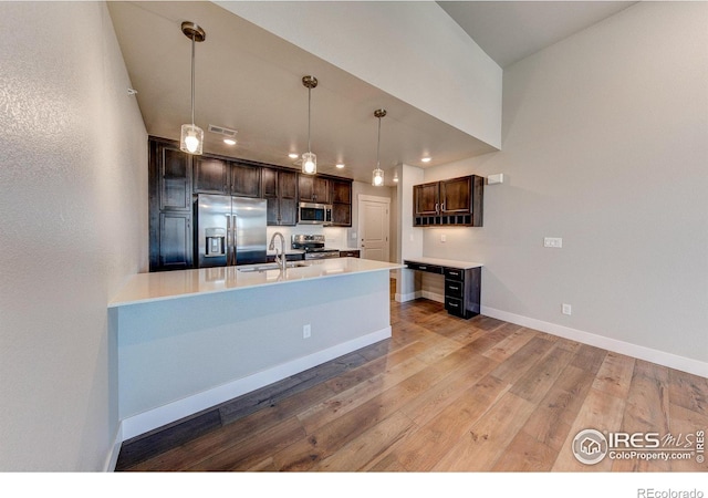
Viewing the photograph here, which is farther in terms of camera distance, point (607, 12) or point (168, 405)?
point (607, 12)

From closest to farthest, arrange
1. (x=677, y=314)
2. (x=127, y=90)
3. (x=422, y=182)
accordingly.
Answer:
(x=127, y=90), (x=677, y=314), (x=422, y=182)

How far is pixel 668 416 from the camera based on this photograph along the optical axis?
5.91 feet

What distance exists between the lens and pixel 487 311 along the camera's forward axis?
12.8 ft

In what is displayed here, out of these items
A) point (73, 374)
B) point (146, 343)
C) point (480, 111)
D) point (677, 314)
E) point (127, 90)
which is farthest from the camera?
point (480, 111)

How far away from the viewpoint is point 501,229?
12.1ft

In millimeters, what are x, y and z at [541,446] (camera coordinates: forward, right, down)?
(1549, 1142, 1203)

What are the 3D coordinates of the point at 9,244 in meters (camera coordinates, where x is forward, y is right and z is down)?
(0.62, -0.84, -0.01)

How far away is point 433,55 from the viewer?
2590 mm

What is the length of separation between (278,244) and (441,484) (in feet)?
15.4

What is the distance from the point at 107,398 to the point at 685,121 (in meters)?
4.87

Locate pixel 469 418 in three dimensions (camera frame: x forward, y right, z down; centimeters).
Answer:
(178, 81, 119)

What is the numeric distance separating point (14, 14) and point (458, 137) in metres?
3.46

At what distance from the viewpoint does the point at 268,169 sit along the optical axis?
4.61 meters

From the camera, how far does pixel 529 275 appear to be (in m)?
3.44

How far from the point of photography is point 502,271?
371cm

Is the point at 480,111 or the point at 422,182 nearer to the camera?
the point at 480,111

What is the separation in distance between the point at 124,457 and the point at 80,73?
6.51 ft

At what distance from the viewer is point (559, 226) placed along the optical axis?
10.3 ft

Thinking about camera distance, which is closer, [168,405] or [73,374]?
[73,374]

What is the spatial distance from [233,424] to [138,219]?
85.7 inches

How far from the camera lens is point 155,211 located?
11.6 ft

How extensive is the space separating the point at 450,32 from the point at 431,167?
208 centimetres
